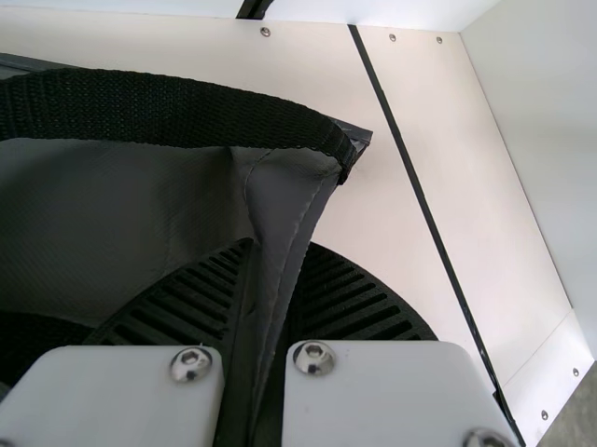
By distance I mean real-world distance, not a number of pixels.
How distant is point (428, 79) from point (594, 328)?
1.890ft

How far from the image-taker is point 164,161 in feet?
0.967

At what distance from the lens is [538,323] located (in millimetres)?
636

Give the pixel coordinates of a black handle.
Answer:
(196,116)

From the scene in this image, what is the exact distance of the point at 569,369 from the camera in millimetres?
651

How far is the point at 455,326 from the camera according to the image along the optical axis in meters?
0.523

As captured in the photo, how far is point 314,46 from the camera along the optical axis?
514mm

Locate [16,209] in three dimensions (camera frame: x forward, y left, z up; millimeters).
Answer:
(231, 181, 5)

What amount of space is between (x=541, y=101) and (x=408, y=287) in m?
0.464

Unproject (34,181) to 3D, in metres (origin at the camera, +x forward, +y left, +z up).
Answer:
(0.239, 0.176, 0.024)

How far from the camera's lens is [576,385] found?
2.138 feet

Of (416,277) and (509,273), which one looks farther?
(509,273)

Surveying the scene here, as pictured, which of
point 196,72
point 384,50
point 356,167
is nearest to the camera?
point 196,72

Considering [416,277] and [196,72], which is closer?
[196,72]

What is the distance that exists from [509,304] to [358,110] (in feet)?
1.352

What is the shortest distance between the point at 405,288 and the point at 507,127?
0.452m

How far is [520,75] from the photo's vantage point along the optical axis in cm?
68.2

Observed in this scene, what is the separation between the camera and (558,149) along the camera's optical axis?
2.180 feet
